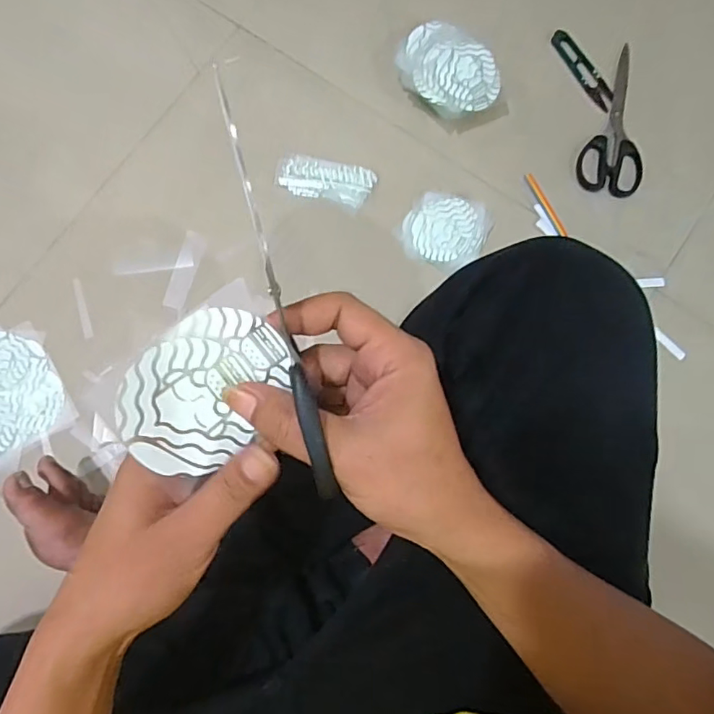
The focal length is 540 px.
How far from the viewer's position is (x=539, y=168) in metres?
0.644

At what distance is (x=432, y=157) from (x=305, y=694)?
56.7 centimetres

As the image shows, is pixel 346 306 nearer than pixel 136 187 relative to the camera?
Yes

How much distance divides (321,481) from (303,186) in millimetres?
459

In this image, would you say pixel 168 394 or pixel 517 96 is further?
pixel 517 96

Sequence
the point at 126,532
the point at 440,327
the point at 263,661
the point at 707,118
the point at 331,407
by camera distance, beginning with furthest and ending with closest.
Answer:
1. the point at 707,118
2. the point at 263,661
3. the point at 440,327
4. the point at 331,407
5. the point at 126,532

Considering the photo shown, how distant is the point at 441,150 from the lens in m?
0.653

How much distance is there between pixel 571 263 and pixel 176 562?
0.279 m

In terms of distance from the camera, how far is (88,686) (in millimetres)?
263

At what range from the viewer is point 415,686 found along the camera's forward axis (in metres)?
0.368

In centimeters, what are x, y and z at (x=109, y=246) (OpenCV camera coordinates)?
(-28.3, -12.7, 61.5)

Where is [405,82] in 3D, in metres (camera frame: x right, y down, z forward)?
(0.057, -0.322, 0.631)

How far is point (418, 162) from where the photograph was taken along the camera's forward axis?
654 mm

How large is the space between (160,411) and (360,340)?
10.4 centimetres

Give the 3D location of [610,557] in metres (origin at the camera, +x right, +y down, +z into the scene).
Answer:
(0.176, 0.139, 0.374)

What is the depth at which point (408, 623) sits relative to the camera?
1.246 ft

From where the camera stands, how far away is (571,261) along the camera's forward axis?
0.332 metres

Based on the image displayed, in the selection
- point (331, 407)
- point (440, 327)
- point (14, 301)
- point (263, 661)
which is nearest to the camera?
point (331, 407)

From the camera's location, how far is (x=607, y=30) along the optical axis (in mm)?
674

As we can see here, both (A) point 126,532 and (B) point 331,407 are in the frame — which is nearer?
(A) point 126,532

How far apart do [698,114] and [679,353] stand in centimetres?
31.4

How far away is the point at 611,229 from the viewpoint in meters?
0.622

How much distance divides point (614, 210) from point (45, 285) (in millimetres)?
659
